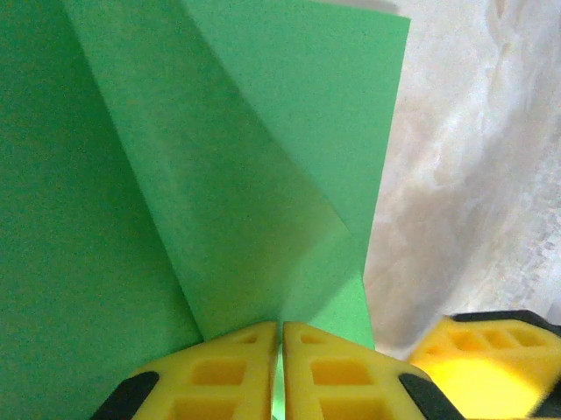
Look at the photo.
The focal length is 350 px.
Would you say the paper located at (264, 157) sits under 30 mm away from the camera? no
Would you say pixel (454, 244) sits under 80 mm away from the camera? no
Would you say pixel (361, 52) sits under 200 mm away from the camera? yes
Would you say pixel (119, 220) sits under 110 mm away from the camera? yes
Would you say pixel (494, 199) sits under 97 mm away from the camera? no
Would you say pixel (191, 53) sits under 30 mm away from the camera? no
